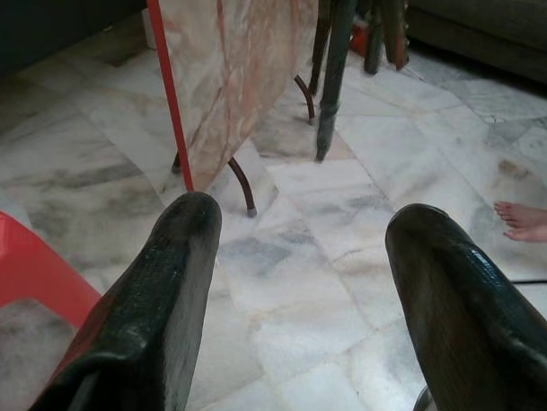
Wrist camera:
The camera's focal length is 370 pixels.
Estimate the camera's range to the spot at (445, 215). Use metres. Close to 0.092 metres.
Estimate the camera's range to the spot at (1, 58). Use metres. Close to 0.861 metres.
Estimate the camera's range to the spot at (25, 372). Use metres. Close to 0.730 metres.
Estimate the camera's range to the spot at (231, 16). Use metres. Close to 0.618 metres.
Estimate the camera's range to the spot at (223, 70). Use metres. Close to 0.653 metres.
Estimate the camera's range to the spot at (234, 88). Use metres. Close to 0.720 metres.
